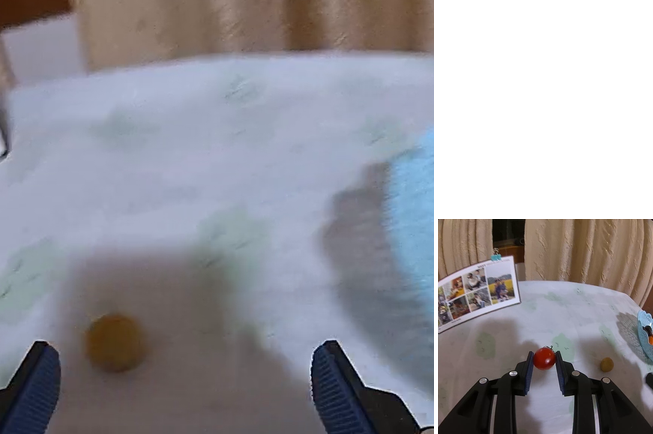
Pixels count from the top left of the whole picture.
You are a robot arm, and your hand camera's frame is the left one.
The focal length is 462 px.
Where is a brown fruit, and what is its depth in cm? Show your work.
Location: (116, 341)
Edges: (105, 314), (124, 372)
Size in the image = sqrt((124 - 105)^2 + (372 - 314)^2) = 61 px
Actual size ≈ 2.7 cm
Distance = focal length * actual size / size in the image = 462 * 2.7 / 61 = 20.4 cm
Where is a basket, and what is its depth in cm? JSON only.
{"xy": [427, 177], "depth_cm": 20.3}
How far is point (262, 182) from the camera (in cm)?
29.5
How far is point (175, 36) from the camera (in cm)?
64.4
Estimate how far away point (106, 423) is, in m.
0.180
